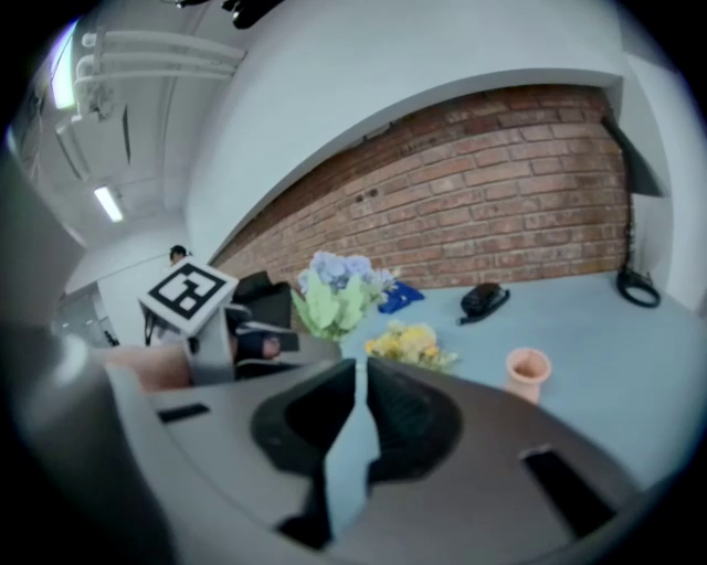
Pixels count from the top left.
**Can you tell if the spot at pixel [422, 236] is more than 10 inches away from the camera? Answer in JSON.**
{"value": true}

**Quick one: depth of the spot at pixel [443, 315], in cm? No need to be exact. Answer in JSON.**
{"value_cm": 45}

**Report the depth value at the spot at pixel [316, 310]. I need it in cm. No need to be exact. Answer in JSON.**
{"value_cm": 19}

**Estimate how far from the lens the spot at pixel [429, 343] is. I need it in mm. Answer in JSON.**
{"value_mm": 282}

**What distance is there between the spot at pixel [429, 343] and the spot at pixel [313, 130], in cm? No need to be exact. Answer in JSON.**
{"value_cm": 82}

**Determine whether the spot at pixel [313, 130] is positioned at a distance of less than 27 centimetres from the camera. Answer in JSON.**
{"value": false}

